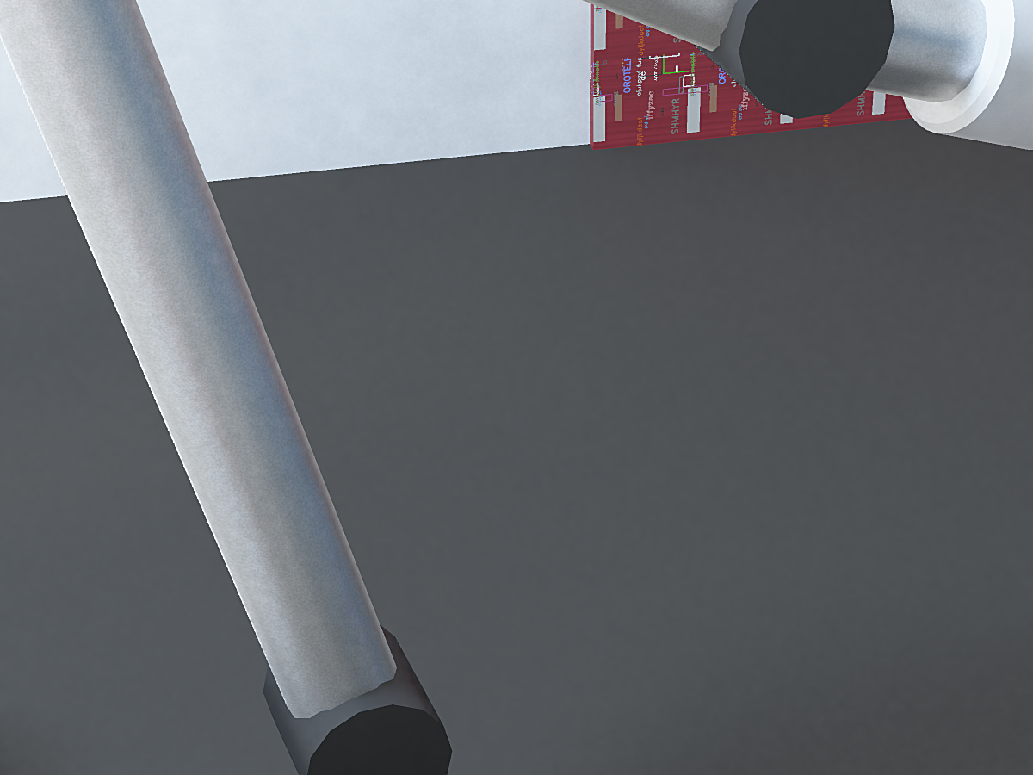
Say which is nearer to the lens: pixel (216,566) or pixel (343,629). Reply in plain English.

Pixel (343,629), by the look of it.

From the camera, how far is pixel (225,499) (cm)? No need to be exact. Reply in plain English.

Estimated at 82 centimeters.

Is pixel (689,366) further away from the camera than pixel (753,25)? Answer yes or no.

yes

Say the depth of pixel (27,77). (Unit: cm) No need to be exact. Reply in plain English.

Approximately 74 centimeters.

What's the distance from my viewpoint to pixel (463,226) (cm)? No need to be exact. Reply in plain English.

153 centimeters or so.

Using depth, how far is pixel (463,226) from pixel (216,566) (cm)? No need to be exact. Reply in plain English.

Looks like 39 centimeters.

